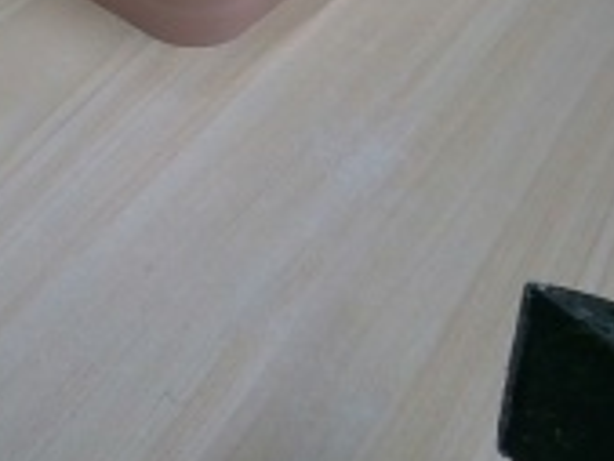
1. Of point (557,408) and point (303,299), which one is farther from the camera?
Point (303,299).
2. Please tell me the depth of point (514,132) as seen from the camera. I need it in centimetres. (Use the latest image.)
~25.7 cm.
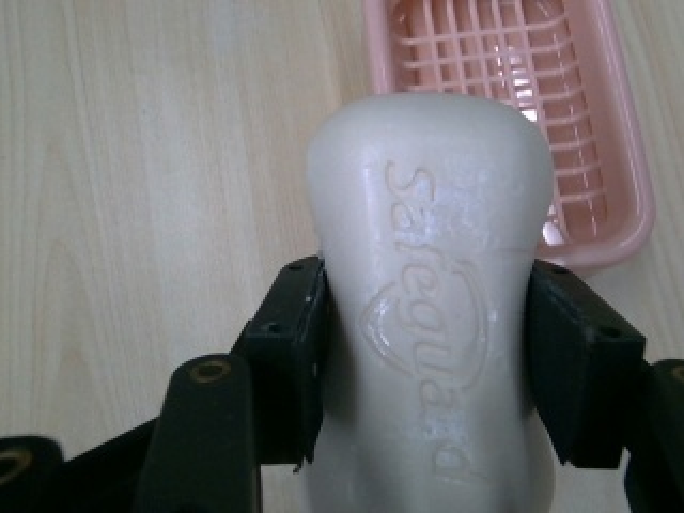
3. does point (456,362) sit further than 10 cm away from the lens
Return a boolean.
False
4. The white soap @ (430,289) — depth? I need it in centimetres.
~7.1 cm.
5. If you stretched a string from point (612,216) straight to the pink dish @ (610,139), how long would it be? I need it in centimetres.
~2.6 cm.
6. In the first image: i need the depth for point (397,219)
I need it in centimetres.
~22.7 cm.
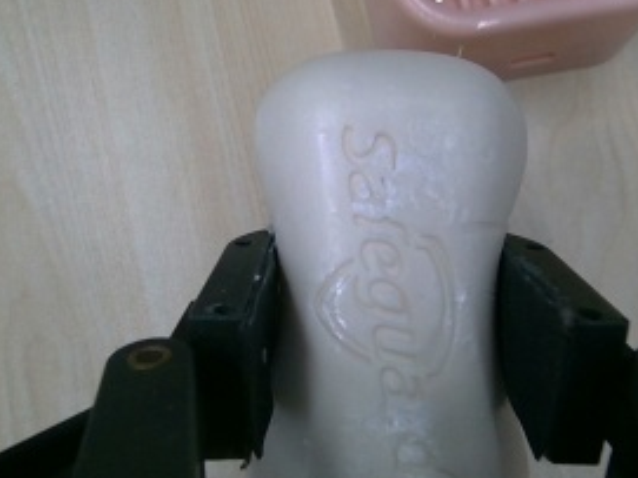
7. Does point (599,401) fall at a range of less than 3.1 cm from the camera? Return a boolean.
False
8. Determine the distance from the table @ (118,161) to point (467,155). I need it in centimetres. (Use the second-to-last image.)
~17.0 cm.
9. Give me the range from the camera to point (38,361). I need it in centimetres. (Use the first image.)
~17.8 cm.
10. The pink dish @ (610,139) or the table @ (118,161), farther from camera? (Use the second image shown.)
The table.
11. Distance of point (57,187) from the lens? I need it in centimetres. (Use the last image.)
~16.5 cm.
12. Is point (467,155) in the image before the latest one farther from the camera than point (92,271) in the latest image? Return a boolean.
False
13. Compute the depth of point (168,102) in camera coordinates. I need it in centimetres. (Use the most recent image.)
~16.8 cm.
